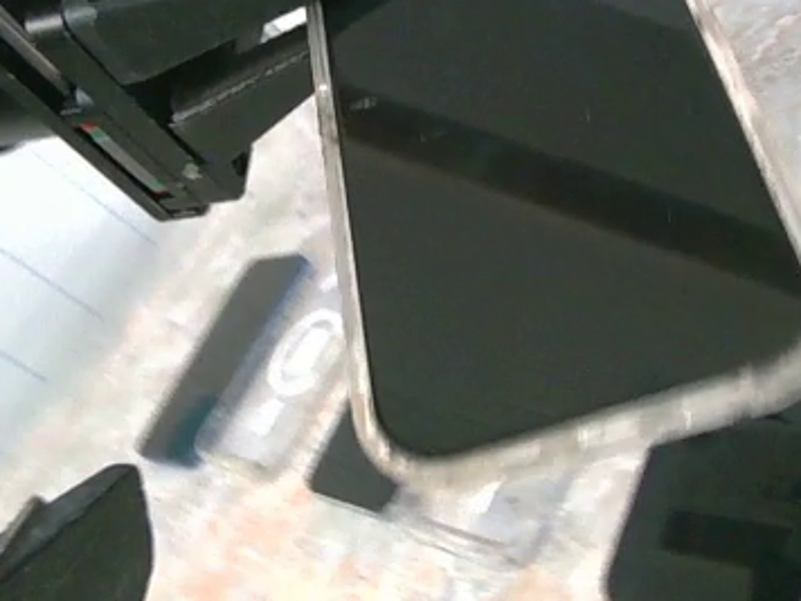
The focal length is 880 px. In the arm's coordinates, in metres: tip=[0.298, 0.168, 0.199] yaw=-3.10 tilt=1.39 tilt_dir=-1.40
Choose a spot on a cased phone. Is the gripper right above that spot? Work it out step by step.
Cased phone: at (556, 120)
Spot straight below the gripper: below the picture
Gap right in the picture ≈ 0.005 m
Gap up in the picture ≈ 0.075 m
Picture right, in the arm's axes = (cos(yaw), sin(yaw)) = (cos(-3.10), sin(-3.10)) = (-0.999, -0.042)
Picture up, in the arm's axes = (-sin(yaw), cos(yaw)) = (0.042, -0.999)
Move = gap right × picture right + gap up × picture up = 0.005 × (-0.999, -0.042) + 0.075 × (0.042, -0.999) = (-0.002, -0.075) m
Goal = tip + move = (0.298, 0.168) + (-0.002, -0.075) = (0.296, 0.093) m
Distance to move = √((-0.002)² + (-0.075)²) = 0.075 m
Lined up (within 0.02 m)? 0.075 ≥ 0.02, so no
